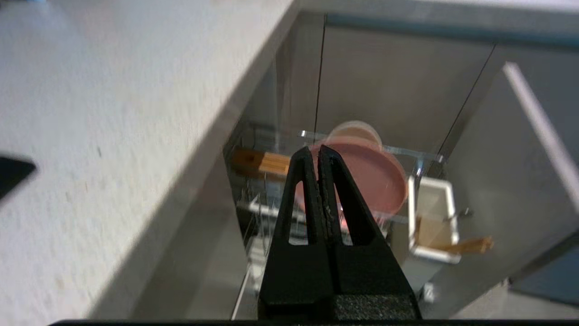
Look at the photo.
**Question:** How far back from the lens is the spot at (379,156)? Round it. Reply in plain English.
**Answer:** Estimated at 48 cm.

